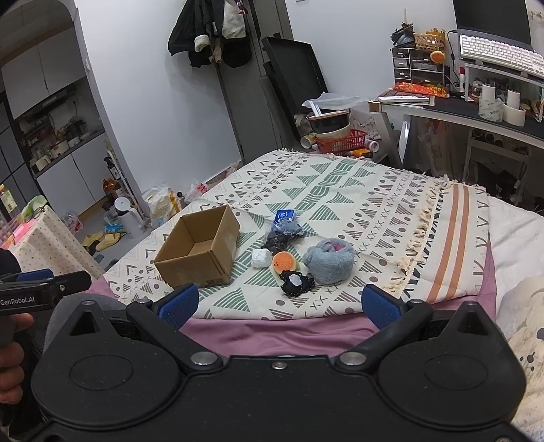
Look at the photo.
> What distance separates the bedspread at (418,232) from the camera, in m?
Roughly 0.531 meters.
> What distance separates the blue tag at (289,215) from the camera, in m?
Roughly 0.628 meters.
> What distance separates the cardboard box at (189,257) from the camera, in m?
Roughly 0.496 meters.
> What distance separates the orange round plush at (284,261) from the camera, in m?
Roughly 0.522 meters.
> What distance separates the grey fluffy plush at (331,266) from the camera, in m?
Roughly 0.453 meters.
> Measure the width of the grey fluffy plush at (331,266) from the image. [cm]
9.4 centimeters wide.
